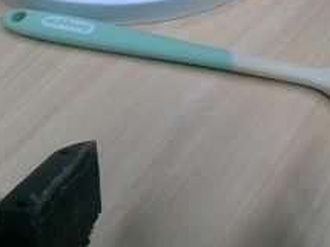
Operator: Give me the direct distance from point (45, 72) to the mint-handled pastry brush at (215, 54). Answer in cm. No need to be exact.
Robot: 8
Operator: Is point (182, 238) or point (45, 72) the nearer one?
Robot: point (182, 238)
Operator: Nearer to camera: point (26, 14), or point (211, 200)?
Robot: point (211, 200)
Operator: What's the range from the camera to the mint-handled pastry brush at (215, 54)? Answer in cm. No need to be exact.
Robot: 15
